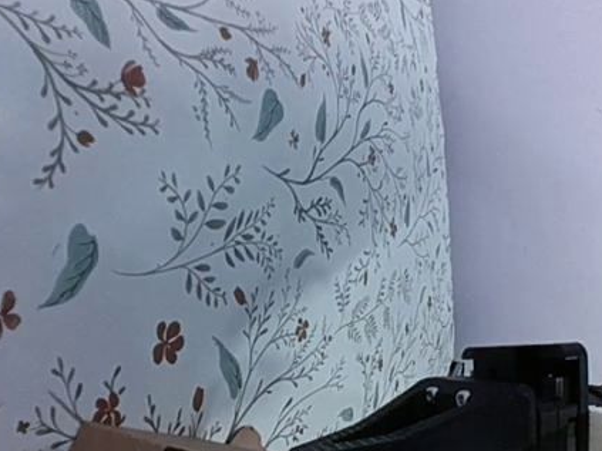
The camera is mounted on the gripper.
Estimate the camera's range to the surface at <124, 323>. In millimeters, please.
150 mm
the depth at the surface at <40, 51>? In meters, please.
0.122 m
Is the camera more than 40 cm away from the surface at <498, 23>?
yes
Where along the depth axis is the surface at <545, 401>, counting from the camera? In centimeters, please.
14.4 cm
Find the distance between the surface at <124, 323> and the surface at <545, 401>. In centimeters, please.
14.5 cm
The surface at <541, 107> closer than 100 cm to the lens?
yes
